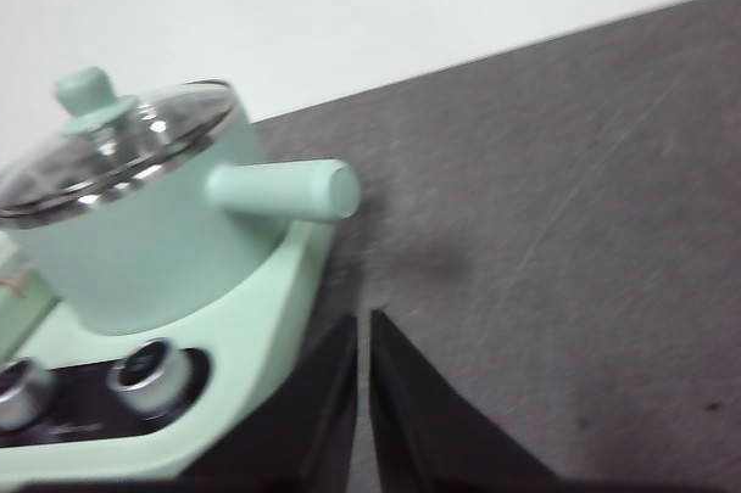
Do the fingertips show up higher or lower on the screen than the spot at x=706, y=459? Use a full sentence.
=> In the picture, the fingertips appear higher than the spot at x=706, y=459.
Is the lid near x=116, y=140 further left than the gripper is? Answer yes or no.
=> yes
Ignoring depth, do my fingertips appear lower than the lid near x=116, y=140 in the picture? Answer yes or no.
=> Yes.
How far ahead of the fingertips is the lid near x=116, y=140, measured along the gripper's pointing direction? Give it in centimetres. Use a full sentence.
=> The approach depth from the fingertips to the lid near x=116, y=140 is about 20.2 cm.
